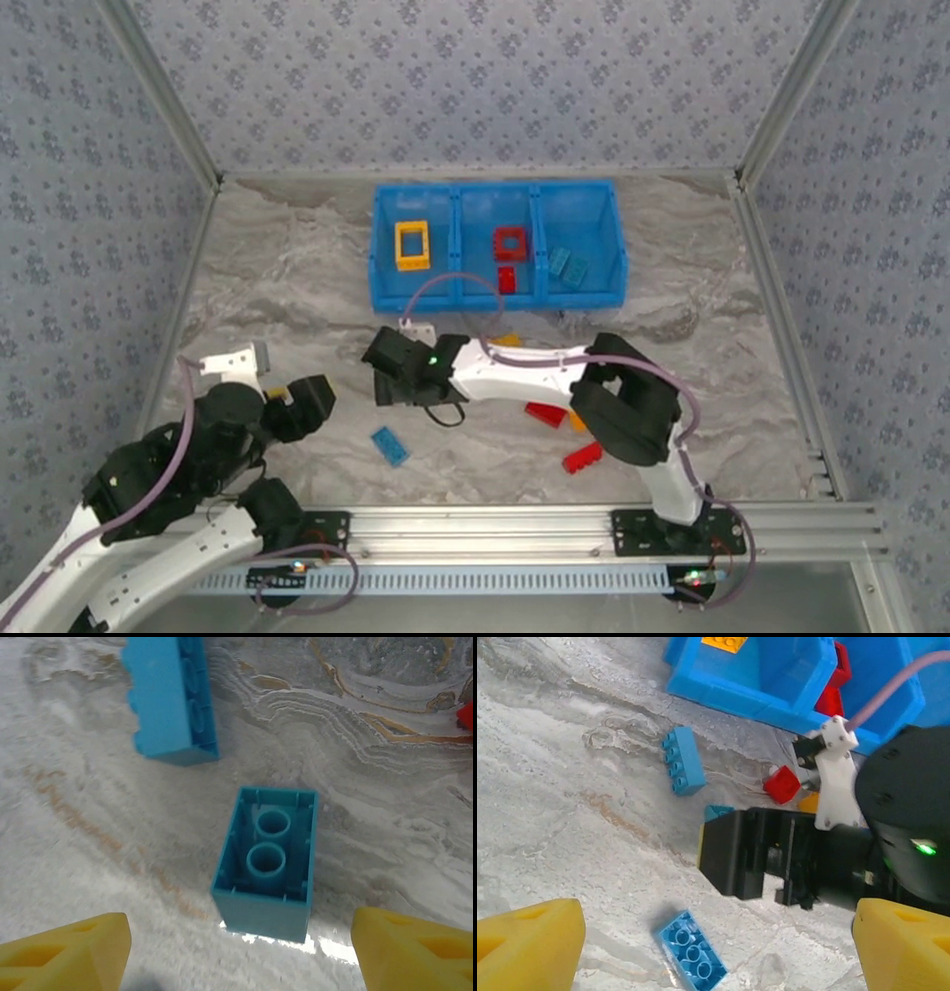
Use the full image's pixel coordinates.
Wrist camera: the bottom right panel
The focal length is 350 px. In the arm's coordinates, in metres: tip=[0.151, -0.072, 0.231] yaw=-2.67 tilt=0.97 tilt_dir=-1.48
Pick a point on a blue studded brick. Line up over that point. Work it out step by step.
Blue studded brick: at (691, 964)
Going straight down, the gripper lands at: (585, 937)
Offset right in the picture ≈ 0.084 m
Offset up in the picture ≈ -0.019 m
Picture right, in the arm's axes = (cos(yaw), sin(yaw)) = (cos(-2.67), sin(-2.67)) = (-0.891, -0.454)
Picture up, in the arm's axes = (-sin(yaw), cos(yaw)) = (0.454, -0.891)
Move = offset right * picture right + offset up * picture up = 0.084 * (-0.891, -0.454) + (-0.019) * (0.454, -0.891) = (-0.083, -0.021) m
Goal = tip + move = (0.151, -0.072) + (-0.083, -0.021) = (0.068, -0.093) m
Length of the move = sqrt((-0.083)^2 + (-0.021)^2) = 0.086 m
Already lined up (within 0.02 m)? 0.086 >= 0.02, so no
